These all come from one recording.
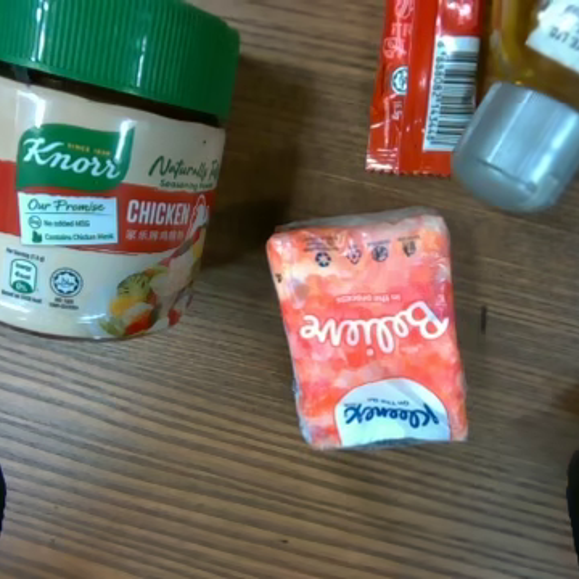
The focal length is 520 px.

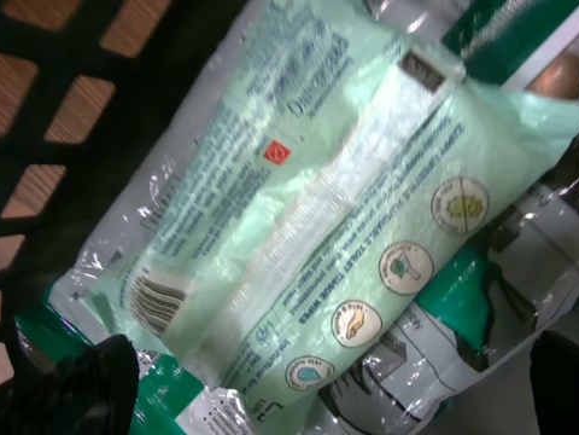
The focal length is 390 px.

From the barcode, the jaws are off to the right as seen in the photo.
